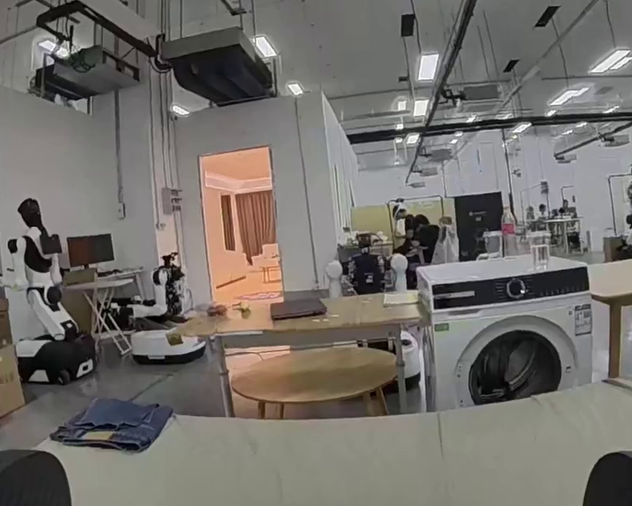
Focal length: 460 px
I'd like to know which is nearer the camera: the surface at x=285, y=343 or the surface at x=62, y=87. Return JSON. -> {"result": "surface at x=285, y=343"}
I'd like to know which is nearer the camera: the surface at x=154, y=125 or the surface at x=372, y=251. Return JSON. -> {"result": "surface at x=372, y=251"}
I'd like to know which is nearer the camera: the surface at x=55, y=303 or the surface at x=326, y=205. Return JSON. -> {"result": "surface at x=55, y=303"}
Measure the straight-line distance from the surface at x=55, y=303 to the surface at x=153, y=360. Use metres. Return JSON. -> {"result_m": 1.02}
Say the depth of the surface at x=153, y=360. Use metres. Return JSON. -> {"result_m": 3.95}
